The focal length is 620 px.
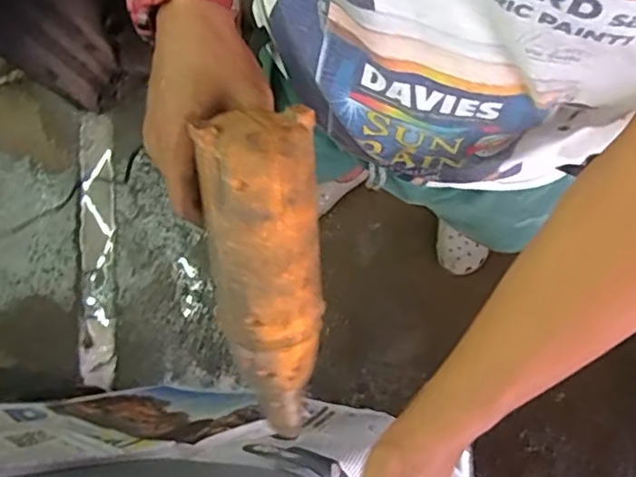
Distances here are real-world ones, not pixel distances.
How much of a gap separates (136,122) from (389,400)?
3.014 ft

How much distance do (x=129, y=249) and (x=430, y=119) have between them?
121.4 cm

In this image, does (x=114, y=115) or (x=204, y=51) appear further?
(x=114, y=115)

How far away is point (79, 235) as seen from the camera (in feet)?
4.91

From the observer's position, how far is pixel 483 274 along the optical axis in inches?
58.20

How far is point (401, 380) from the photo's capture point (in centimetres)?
144.0

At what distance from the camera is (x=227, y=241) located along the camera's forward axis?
36.9 centimetres

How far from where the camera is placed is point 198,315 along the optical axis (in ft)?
4.80

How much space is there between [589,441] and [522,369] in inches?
45.93

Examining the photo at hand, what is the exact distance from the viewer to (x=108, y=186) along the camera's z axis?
1.50 metres

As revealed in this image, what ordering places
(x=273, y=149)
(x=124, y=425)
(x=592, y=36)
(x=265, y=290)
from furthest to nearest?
(x=124, y=425) → (x=265, y=290) → (x=273, y=149) → (x=592, y=36)

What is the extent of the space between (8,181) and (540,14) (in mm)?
1531

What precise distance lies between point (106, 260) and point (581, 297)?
1298 mm

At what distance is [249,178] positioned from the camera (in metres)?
0.35

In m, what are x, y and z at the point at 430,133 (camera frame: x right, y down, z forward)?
(0.076, -0.071, 0.417)

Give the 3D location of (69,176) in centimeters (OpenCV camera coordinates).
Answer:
(-60.9, -15.2, 151.5)

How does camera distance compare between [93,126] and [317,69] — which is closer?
[317,69]

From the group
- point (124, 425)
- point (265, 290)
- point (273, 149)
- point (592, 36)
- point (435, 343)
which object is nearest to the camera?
point (592, 36)

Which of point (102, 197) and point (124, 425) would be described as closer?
point (124, 425)

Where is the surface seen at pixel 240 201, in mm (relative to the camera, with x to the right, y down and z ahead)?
(-44, -21, 354)

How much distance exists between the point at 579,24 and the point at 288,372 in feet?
0.89

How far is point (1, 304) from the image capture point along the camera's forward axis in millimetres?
1495

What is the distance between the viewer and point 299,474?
2.162 feet
